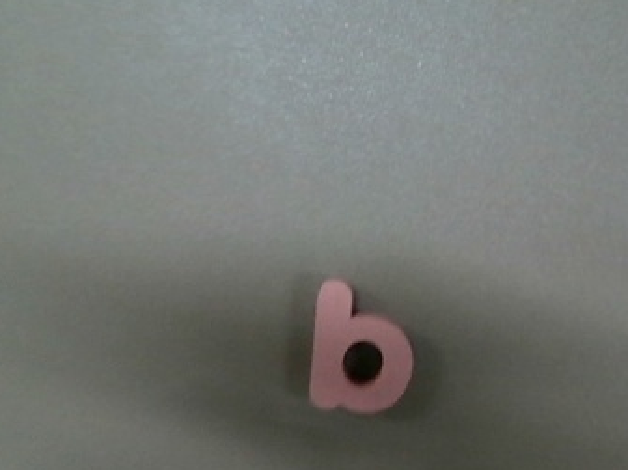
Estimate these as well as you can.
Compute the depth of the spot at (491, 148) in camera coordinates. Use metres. 0.178 m
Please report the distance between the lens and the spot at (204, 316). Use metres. 0.183 m
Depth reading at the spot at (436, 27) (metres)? 0.176 m
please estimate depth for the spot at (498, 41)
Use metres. 0.176 m
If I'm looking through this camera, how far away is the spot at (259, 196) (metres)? 0.181 m
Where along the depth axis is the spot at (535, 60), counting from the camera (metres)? 0.177 m
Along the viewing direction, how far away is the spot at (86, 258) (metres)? 0.183 m
